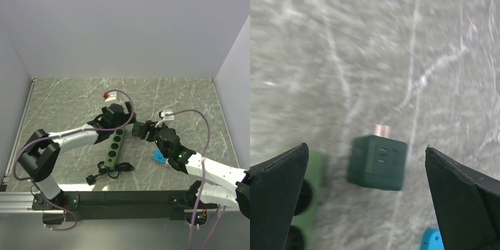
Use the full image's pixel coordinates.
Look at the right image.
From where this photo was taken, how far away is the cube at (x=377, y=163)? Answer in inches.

about 8.8 inches

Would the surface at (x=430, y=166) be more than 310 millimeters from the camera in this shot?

no

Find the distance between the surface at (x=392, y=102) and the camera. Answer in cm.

about 31.0 centimeters

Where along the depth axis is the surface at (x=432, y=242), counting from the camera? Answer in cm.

about 29.1 centimeters

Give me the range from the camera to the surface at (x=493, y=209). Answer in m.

about 0.065 meters

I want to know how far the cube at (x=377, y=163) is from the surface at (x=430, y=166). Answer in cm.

about 9.4 centimeters

